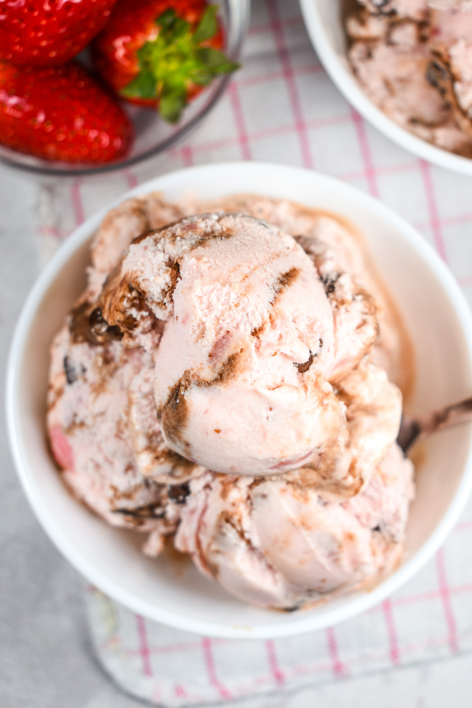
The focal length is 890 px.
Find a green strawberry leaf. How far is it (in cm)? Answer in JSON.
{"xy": [215, 60], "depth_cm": 25.3}
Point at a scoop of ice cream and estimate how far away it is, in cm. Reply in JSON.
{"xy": [240, 341], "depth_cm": 19.4}
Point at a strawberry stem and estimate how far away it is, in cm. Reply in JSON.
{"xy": [177, 61], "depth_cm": 25.4}
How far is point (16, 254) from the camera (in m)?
0.291
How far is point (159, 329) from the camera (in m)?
0.212
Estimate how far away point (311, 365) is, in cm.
20.1
